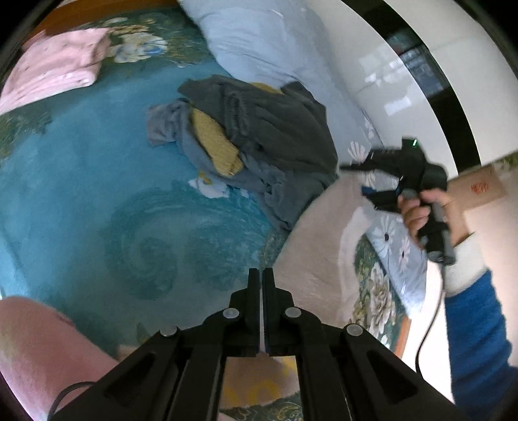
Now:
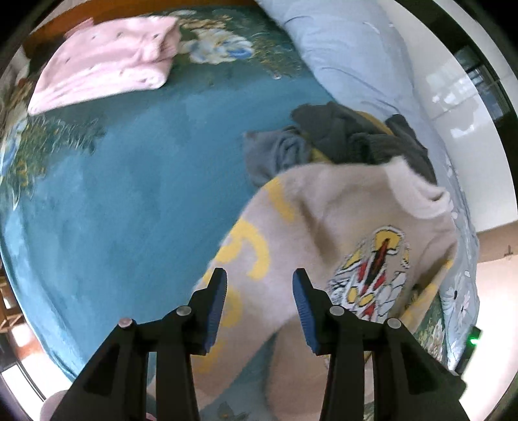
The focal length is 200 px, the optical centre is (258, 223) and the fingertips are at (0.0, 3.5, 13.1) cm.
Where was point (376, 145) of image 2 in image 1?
[246, 97]
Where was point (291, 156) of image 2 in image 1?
[175, 116]
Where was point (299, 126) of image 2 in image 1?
[186, 96]
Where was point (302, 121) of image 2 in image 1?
[185, 91]
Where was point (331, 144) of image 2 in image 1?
[208, 104]
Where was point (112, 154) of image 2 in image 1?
[57, 134]
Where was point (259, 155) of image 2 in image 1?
[155, 119]
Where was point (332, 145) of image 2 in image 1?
[209, 104]
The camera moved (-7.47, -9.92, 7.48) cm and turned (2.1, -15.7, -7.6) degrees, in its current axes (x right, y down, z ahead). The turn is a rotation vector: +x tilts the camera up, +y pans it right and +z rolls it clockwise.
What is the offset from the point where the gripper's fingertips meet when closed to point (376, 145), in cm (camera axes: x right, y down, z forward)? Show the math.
Same point in image 1: (246, 97)
Lens distortion: too large to triangulate
Depth: about 24.6 cm
Right of the camera: about 17.7 cm
Down from the camera: about -11.8 cm
From the fingertips = (right, down, depth) - fingertips = (17.7, -11.8, 24.6) - (0.0, 3.5, 13.1) = (17.7, -15.3, 11.5) cm
If I closed now, would that point be between the fingertips? no
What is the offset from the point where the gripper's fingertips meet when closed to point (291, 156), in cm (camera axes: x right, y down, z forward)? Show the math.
Same point in image 1: (175, 116)
Lens distortion: too large to triangulate
Depth: about 24.2 cm
Right of the camera: about 4.1 cm
Down from the camera: about -8.5 cm
From the fingertips = (right, down, depth) - fingertips = (4.1, -8.5, 24.2) - (0.0, 3.5, 13.1) = (4.1, -12.0, 11.1) cm
If I closed now, would that point be between the fingertips? no
